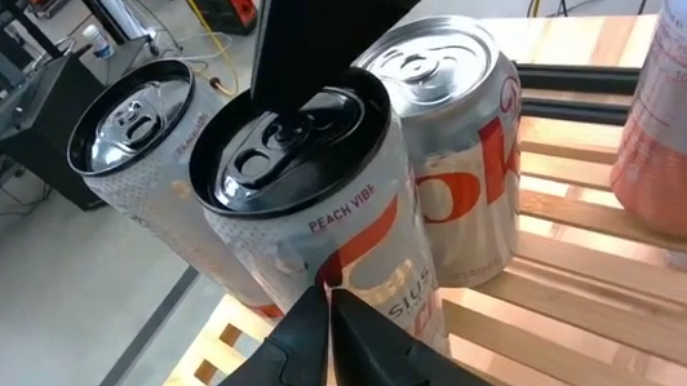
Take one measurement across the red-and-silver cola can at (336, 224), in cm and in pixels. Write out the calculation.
True size ≈ 5.3 cm
Opposite edges: (233, 249), (417, 205)
Size in the image = √((417 - 233)² + (249 - 205)²) = 189 px
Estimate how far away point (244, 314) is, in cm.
27.2
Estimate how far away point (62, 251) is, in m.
2.188
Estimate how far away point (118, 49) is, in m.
3.030
